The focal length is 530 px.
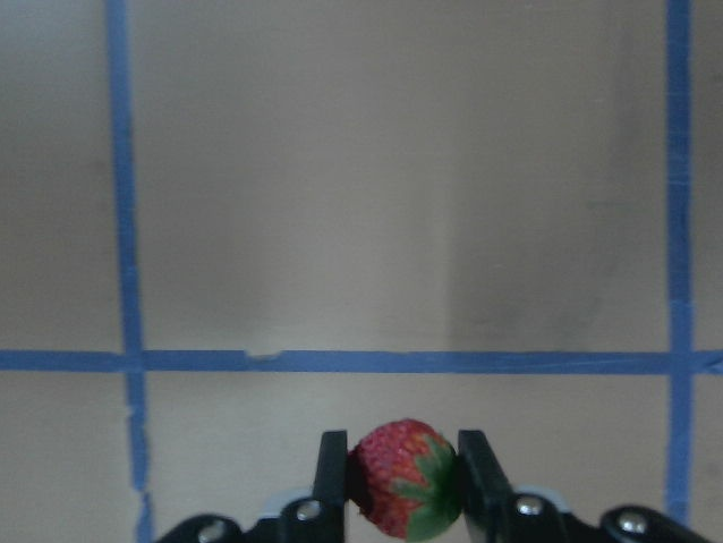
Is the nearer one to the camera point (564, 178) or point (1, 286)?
point (564, 178)

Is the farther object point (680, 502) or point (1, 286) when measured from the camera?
point (1, 286)

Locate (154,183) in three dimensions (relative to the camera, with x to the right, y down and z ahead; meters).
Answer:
(-0.092, -0.039, 0.234)

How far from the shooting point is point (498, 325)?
224 millimetres

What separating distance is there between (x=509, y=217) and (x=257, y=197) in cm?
10.8

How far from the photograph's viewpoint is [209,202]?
0.233 metres

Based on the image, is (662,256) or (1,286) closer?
(662,256)

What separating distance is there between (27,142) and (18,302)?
7.3 cm

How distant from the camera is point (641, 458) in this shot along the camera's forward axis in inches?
8.75

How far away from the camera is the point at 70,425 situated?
0.800 ft

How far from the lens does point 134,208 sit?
0.773ft

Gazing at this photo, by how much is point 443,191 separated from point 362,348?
77 mm

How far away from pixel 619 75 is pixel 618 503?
0.180 meters

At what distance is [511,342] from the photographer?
22.4cm

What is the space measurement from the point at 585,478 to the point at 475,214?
0.404ft

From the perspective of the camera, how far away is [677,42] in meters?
0.211

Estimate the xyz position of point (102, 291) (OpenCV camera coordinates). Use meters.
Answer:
(-0.118, 0.009, 0.239)

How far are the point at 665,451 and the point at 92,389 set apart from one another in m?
0.255

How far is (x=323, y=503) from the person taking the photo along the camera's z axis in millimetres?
116

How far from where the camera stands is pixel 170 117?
232mm

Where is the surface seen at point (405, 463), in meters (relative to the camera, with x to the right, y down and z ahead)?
(0.012, 0.051, 0.140)
